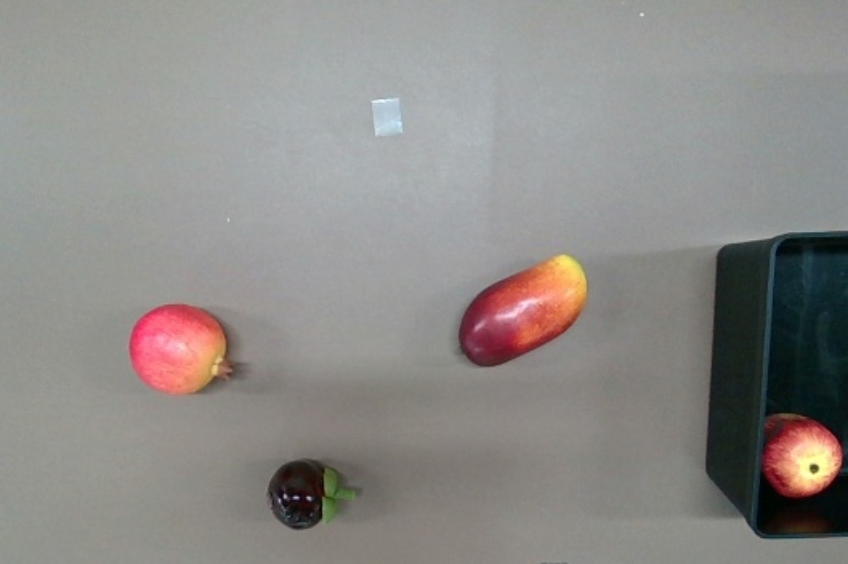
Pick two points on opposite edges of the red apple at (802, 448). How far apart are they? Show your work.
True span ≈ 6.9 cm
Endpoints: (802, 415), (802, 497)
Span in the image = 497 - 415 = 82 px
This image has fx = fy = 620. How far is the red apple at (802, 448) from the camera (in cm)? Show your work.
Depth = focal length · true span / span in the image = 620 · 6.9 / 82 = 52.2 cm
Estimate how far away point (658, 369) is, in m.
0.564
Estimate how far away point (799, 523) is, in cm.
49.2
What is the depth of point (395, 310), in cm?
55.6
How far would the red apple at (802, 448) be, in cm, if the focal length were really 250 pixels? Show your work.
Depth = focal length · true span / span in the image = 250 · 6.9 / 82 = 21.0 cm
